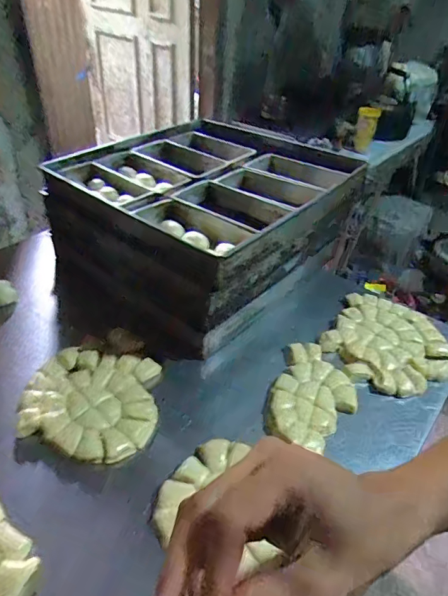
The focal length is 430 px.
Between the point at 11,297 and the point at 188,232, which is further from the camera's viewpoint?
the point at 11,297

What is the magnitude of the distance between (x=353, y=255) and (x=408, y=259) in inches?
17.22

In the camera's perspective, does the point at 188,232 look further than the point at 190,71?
No

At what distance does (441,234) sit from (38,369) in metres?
2.570

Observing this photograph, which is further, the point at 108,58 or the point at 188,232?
the point at 108,58

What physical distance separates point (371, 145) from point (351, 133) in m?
0.198

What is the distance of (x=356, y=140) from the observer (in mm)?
1865

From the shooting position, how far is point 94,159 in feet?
2.775

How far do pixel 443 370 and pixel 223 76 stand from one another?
1.705 metres

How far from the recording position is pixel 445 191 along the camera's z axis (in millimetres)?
2442

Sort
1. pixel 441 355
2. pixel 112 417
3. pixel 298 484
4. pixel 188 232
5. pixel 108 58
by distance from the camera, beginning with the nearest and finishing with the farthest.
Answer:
pixel 298 484, pixel 112 417, pixel 188 232, pixel 441 355, pixel 108 58

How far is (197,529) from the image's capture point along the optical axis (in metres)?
0.203

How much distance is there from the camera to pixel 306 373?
2.251ft

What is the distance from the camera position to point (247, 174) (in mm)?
830

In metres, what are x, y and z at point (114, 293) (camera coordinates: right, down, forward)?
(-0.205, -0.008, 0.807)

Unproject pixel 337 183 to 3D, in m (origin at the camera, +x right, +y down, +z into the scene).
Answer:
(0.231, -0.234, 0.874)

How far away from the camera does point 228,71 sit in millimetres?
1925

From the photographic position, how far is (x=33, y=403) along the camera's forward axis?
0.614m

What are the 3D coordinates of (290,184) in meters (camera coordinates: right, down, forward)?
(0.123, -0.211, 0.798)

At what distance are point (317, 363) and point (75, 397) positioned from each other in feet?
1.240

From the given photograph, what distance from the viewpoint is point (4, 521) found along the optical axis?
0.498 m

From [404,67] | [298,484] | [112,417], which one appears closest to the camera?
[298,484]

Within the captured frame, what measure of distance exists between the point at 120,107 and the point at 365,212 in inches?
54.66
